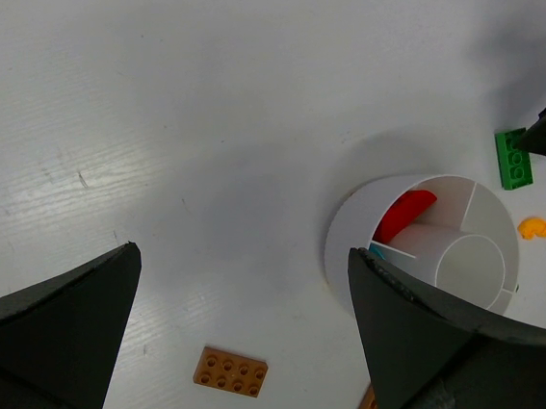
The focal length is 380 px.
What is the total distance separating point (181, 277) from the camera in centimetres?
33.3

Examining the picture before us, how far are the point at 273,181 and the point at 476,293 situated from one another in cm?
18.9

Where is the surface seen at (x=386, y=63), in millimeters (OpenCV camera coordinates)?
(112, -139, 378)

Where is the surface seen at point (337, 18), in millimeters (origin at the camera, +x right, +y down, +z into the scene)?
(61, -176, 360)

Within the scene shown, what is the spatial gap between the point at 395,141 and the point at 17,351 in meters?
0.37

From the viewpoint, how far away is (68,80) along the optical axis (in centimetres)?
29.7

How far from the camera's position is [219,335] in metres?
0.35

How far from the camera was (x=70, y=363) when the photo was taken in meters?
0.09

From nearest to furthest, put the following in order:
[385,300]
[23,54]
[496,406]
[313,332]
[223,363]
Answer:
[496,406] → [385,300] → [23,54] → [223,363] → [313,332]

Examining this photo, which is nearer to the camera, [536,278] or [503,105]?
[503,105]

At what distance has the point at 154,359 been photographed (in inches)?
13.01

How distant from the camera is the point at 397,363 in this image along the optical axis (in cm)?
10.1

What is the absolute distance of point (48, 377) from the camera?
84mm

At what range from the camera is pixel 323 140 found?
14.29 inches

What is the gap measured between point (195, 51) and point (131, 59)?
0.179 ft

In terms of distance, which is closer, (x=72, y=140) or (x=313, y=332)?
(x=72, y=140)

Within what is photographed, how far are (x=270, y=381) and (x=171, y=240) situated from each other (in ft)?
0.56

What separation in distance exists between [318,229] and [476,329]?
29.5cm

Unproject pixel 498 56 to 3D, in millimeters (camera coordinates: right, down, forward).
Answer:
(244, -161, 416)

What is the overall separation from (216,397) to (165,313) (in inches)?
3.82

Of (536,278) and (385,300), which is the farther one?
(536,278)

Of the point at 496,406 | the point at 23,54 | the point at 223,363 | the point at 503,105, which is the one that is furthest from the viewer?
the point at 503,105

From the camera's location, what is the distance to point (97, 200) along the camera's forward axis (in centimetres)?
30.9
